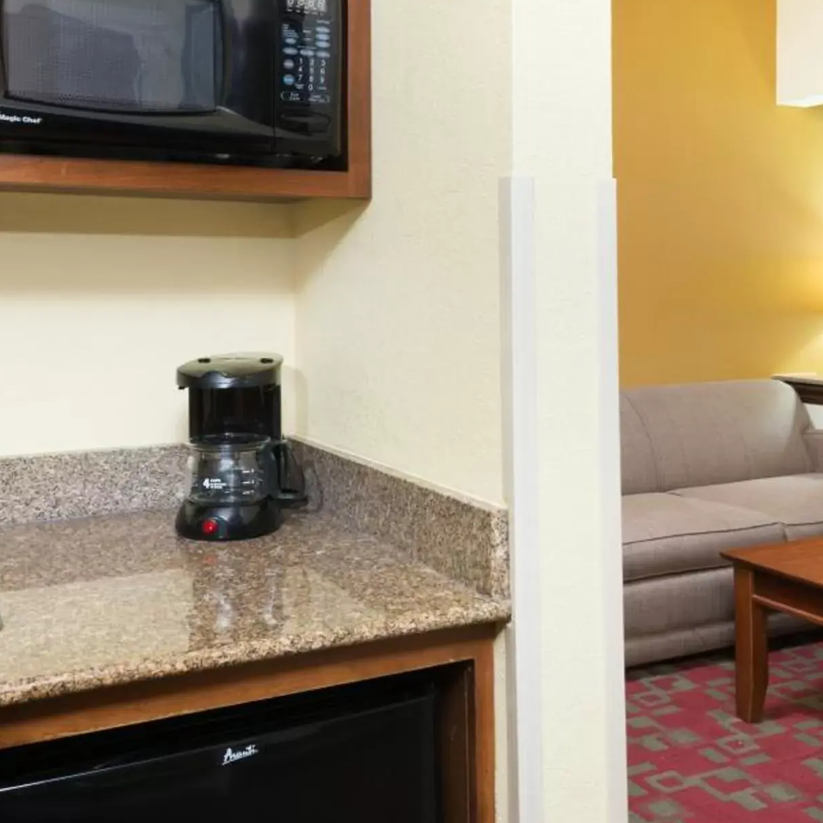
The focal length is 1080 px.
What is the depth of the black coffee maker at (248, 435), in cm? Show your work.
Endpoints: (240, 354), (240, 539)
Real size: about 31.5 cm
Apparent size = 539 - 354 = 185 px
Distance from the camera = focal length * real size / apparent size = 1080 * 31.5 / 185 = 183.9 cm
